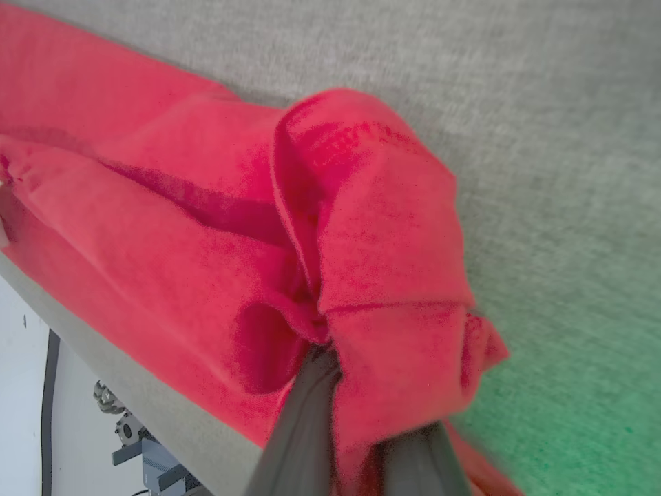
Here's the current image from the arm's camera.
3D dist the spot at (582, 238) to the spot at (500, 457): 0.063m
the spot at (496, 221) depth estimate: 0.085m
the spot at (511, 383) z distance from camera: 0.087m
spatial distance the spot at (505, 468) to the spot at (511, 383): 0.025m
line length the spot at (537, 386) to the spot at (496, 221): 0.043m
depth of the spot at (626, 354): 0.074m
